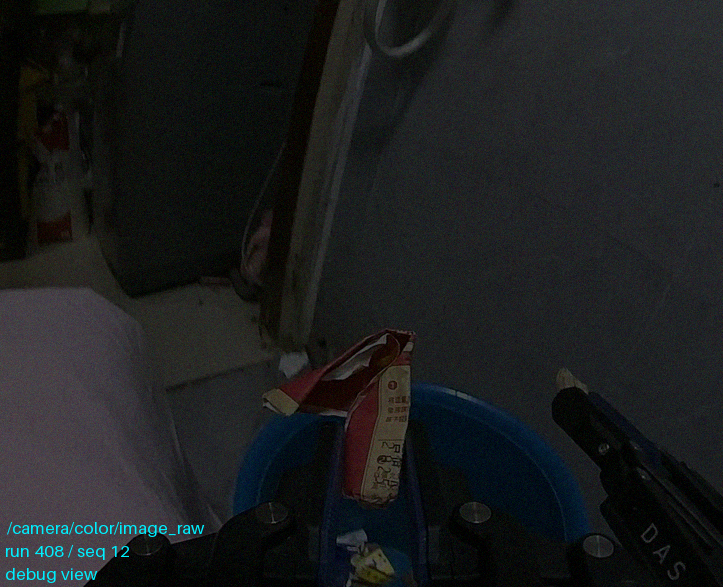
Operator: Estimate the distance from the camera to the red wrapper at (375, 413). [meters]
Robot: approx. 0.115 metres
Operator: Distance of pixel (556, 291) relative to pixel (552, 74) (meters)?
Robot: approx. 0.335 metres
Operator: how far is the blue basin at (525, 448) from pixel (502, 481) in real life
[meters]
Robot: approx. 0.045 metres
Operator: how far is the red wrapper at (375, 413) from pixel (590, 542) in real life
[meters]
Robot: approx. 0.070 metres
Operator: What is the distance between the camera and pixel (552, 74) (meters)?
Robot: approx. 0.504 metres
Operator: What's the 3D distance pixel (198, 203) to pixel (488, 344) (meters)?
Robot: approx. 0.801 metres
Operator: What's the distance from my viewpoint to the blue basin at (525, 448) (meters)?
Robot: approx. 0.324 metres
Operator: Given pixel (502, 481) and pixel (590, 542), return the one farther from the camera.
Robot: pixel (502, 481)
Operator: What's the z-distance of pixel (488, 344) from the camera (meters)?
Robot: approx. 0.683 metres
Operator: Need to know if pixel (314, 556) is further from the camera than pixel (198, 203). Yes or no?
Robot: no
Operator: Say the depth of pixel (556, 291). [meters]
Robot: approx. 0.568 metres
